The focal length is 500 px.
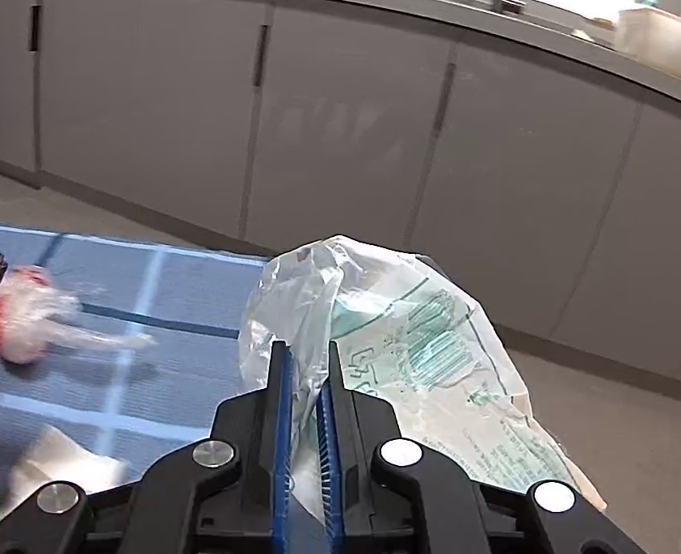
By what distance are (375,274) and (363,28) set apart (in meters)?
0.965

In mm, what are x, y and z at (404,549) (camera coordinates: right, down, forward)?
(11, 43, 70)

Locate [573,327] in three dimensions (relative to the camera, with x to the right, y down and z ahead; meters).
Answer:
(0.581, 0.132, 1.143)

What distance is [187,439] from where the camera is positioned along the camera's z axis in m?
0.285

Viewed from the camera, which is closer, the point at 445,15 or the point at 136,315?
the point at 136,315

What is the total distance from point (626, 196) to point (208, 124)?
3.326 feet

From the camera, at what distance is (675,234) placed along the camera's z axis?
956 millimetres

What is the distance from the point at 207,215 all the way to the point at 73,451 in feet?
3.711

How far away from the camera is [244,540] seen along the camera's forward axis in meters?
0.066

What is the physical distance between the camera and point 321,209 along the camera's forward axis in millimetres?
1203

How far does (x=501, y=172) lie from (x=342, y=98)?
387 millimetres

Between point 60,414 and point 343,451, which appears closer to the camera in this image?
point 343,451

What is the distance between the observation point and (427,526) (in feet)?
0.212

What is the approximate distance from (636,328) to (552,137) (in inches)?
20.98

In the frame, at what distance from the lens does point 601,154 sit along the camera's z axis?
3.080 ft

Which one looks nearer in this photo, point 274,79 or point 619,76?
point 619,76

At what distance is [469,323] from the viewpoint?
169 millimetres

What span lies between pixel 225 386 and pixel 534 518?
28.7 centimetres

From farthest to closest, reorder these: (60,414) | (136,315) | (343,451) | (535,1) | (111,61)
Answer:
(535,1) > (111,61) > (136,315) > (60,414) > (343,451)

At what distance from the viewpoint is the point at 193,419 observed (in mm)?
300

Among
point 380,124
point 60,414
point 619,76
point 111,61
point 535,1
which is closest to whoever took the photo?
point 60,414

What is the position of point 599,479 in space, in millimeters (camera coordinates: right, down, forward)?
(562, 442, 911)

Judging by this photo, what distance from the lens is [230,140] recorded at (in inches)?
46.67
